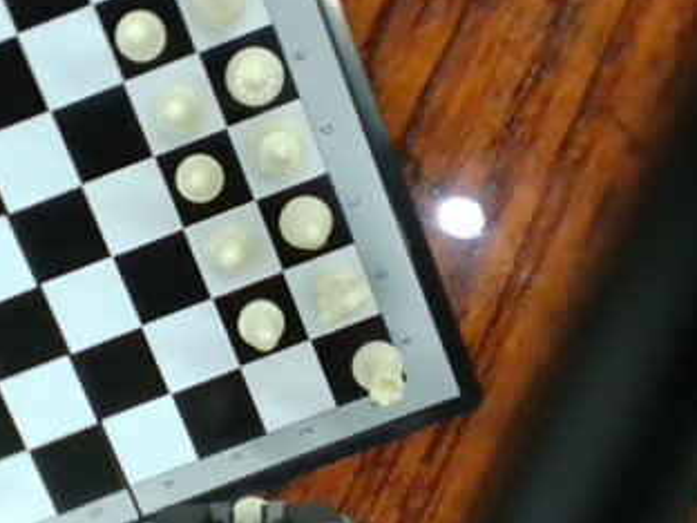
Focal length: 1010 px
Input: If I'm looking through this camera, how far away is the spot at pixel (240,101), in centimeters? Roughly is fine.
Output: 28 cm.
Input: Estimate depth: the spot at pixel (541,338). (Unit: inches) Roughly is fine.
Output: 13 in.
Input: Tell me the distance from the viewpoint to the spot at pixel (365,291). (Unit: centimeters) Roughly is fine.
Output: 30 cm.
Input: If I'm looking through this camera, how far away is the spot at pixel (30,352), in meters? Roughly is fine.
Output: 0.29 m.
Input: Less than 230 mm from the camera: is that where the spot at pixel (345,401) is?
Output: No.
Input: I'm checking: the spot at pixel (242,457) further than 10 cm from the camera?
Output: Yes.
